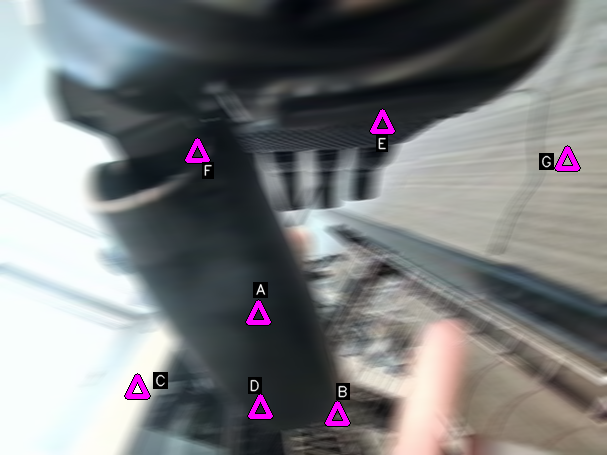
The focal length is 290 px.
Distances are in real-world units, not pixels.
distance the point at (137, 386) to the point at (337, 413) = 14.5 inches
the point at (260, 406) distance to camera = 2.9 inches
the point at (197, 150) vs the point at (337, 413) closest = The point at (197, 150)
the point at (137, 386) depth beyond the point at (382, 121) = 11.3 inches
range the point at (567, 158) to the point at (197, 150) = 42.9 inches
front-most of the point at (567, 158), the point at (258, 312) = The point at (258, 312)
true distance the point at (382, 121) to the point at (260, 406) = 3.0 inches
